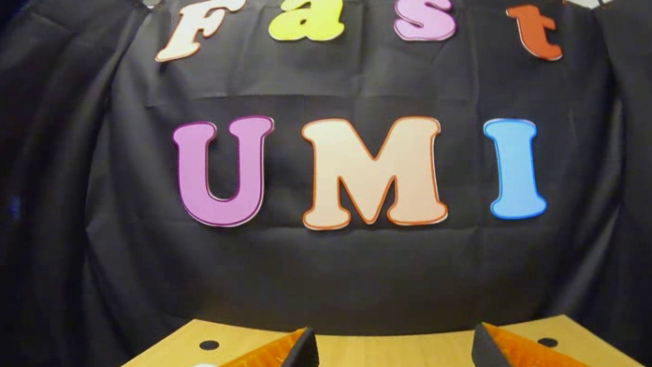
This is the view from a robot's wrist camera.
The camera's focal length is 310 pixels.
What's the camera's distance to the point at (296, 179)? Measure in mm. 727 mm
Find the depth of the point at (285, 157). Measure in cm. 73.5 cm
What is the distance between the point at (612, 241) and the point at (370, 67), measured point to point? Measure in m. 0.891 m
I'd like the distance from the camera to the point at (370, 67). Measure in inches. 29.0 in
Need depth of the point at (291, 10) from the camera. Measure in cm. 79.8 cm
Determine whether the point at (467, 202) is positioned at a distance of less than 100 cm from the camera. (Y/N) Y
